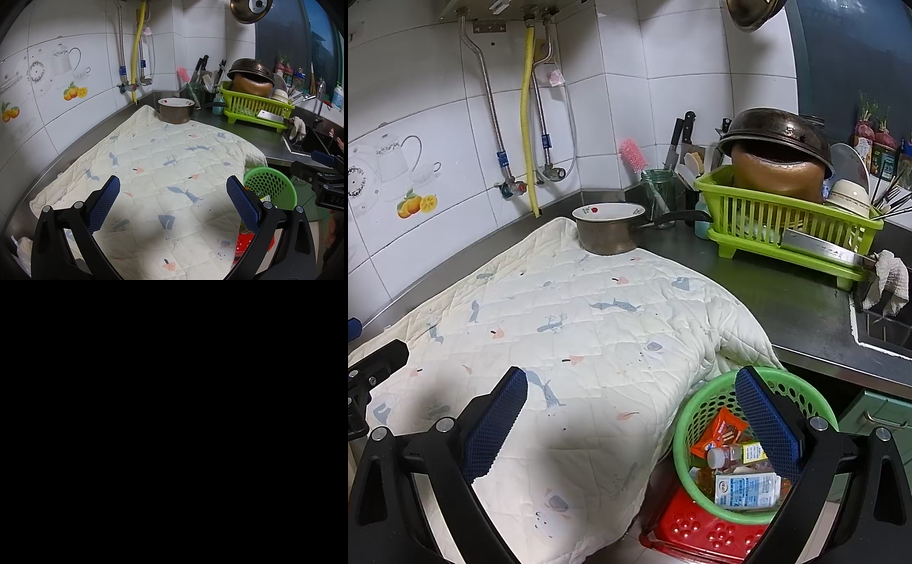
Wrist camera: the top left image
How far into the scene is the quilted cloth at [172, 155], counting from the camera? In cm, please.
Seen from the camera, the quilted cloth at [172, 155] lies at a depth of 47 centimeters.
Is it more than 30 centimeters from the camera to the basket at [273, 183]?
yes
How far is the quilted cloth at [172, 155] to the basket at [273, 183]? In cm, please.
The Euclidean distance from the quilted cloth at [172, 155] to the basket at [273, 183] measures 48 centimeters.
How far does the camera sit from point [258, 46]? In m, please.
Along the camera's viewing axis, point [258, 46] is 0.60 meters out.
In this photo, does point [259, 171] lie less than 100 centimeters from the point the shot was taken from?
yes
